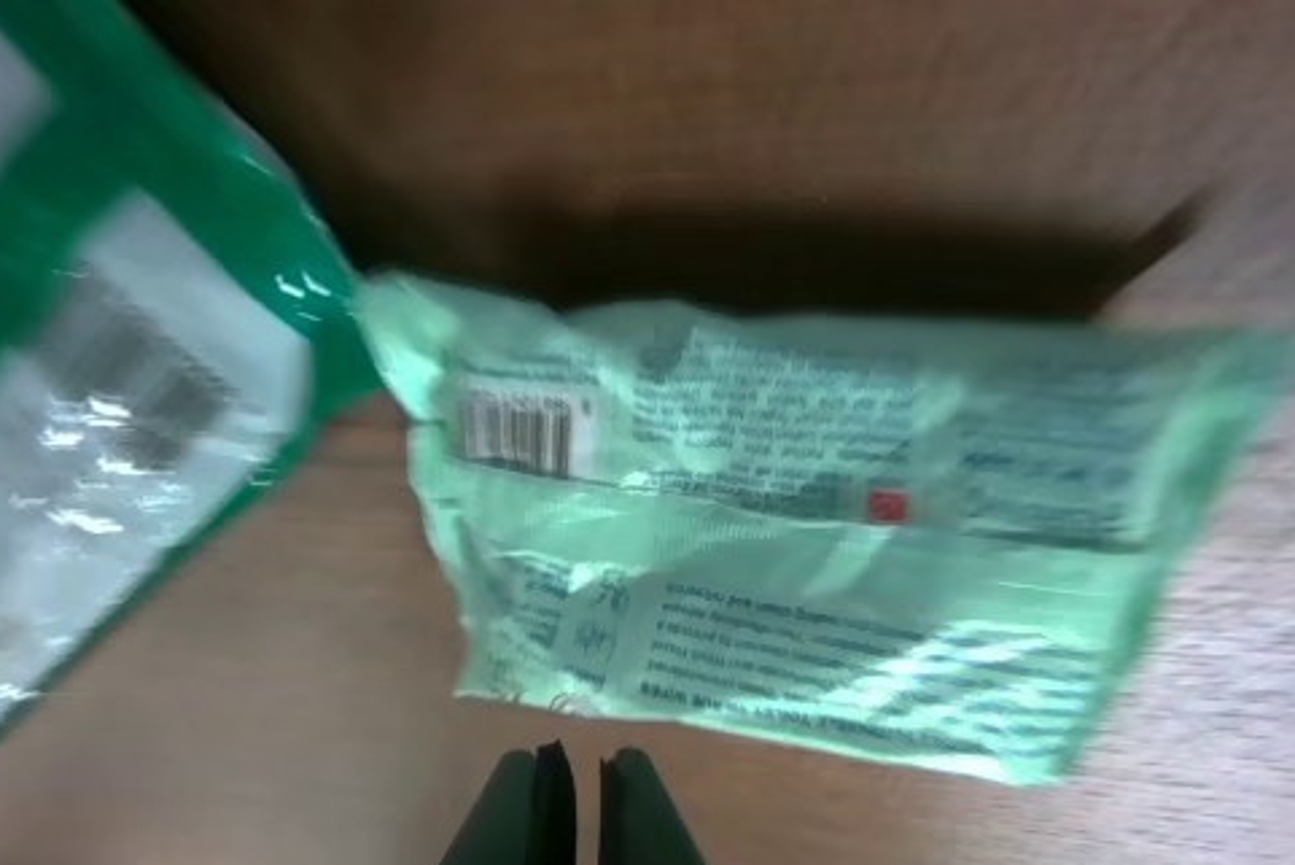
Query: Kindly provide the distance between the barcode near [518, 427] and the packet near [811, 529]. Tell me briefly.
Result: About 0.047 m apart.
Query: Work out how long the packet near [811, 529] is. Answer in a sentence.
Result: My estimate is 0.111 m.
Query: Ignore everything else; how wide is the barcode near [518, 427]? Tell me briefly.
Result: roughly 0.012 m
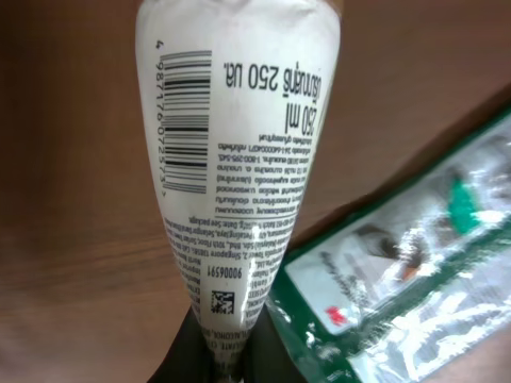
Query: Kindly provide the distance between the barcode near [186, 65] and the pale green packet near [445, 260]. Tell me briefly.
Result: About 0.244 m apart.
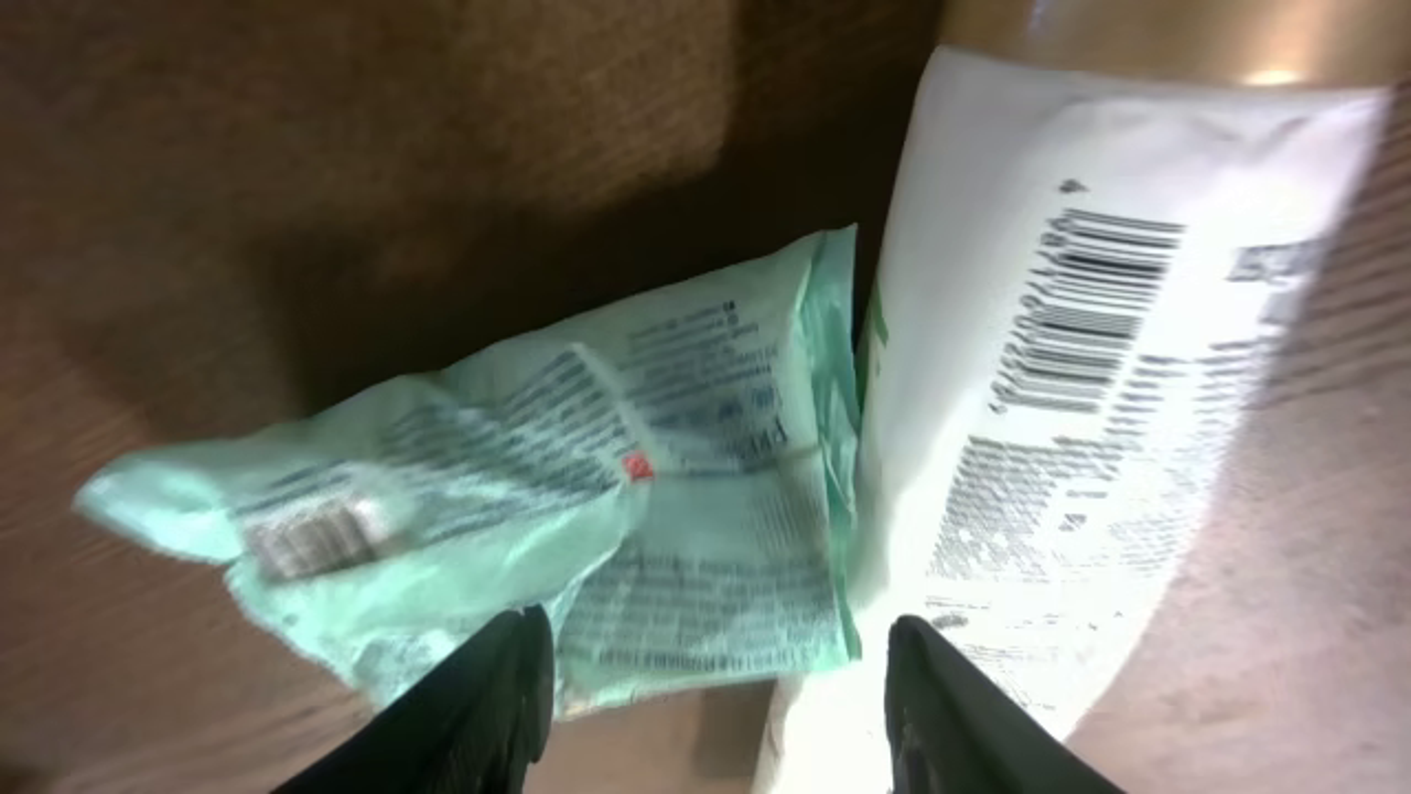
Query: Kindly provide the distance between the barcode near [1099, 274] and the pale green packet near [600, 475]. Tell me briefly.
Result: About 0.076 m apart.
